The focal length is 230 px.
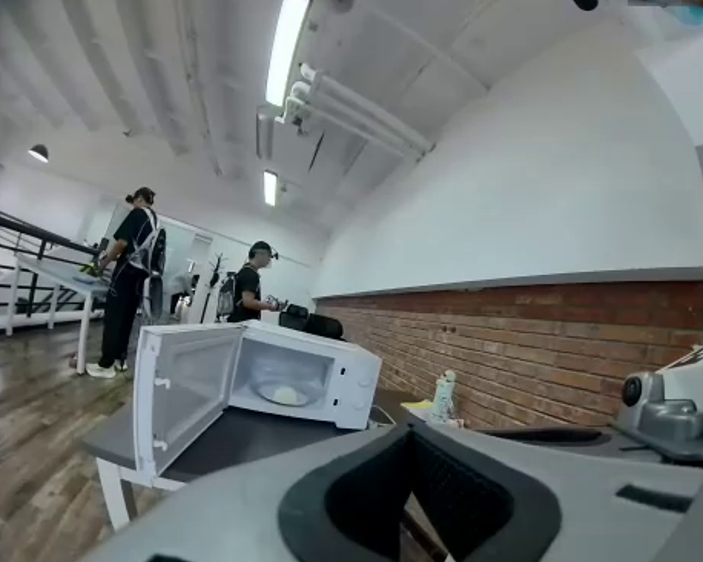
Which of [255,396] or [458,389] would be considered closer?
[255,396]

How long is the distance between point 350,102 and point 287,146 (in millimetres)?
1194

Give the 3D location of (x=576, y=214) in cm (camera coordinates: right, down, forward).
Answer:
(75.4, -26.4, 56.6)

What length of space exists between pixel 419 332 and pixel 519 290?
2.371ft

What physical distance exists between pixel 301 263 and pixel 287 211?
1239 millimetres

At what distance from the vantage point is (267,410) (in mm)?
633

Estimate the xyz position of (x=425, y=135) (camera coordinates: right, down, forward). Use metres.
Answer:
(0.706, -1.542, 2.177)

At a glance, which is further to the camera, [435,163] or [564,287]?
[435,163]

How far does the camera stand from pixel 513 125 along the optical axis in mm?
1007

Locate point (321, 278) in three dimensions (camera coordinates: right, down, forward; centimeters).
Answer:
(-60.0, -5.0, 473.4)

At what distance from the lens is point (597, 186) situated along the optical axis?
503 millimetres

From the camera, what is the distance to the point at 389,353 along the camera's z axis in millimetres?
1690

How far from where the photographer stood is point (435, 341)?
4.112ft

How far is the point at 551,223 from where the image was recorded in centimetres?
65.5

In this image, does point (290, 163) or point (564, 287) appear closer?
point (564, 287)

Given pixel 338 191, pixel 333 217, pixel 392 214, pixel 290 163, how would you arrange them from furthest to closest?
pixel 333 217 > pixel 338 191 > pixel 290 163 > pixel 392 214

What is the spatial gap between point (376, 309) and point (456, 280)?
116.3 cm

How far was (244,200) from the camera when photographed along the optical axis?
5054 mm

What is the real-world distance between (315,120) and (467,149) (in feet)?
5.927

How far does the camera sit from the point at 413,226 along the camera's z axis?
1.726 m

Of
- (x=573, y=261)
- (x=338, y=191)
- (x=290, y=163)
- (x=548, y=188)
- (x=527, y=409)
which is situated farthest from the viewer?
(x=338, y=191)

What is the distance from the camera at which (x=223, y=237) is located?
4851 mm

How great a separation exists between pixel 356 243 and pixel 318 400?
2.520m
